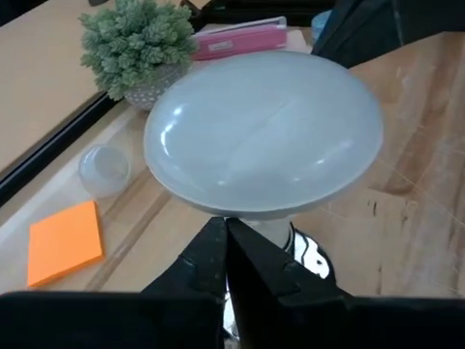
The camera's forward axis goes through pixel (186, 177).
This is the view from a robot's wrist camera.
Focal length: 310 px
Prompt: Please state where the orange note is relative to the camera as three numbers (x, y, z) in centimeters, using axes x right, y up, z backward.
Response: (-12.5, -5.9, -31.9)

